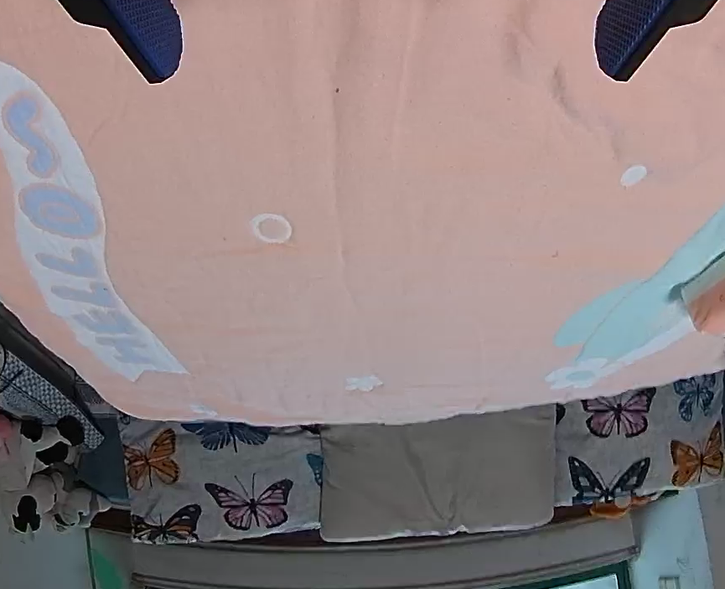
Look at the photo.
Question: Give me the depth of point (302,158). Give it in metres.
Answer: The scene depth at point (302,158) is 0.263 m.

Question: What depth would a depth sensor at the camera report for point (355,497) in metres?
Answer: In this image, the depth of point (355,497) is roughly 1.198 m.

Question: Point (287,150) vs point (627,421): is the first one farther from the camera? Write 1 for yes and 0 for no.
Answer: 0

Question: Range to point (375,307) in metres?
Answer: The distance from the camera to point (375,307) is 0.406 m.

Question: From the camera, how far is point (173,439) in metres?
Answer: Along the camera's viewing axis, point (173,439) is 1.235 m out.

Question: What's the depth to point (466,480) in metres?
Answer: Point (466,480) has a depth from the camera of 1.189 m.

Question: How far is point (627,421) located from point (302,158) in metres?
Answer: The distance of point (627,421) from point (302,158) is about 1.205 m.

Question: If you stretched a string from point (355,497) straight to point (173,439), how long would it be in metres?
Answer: The estimated distance from point (173,439) to point (355,497) is 0.479 m.

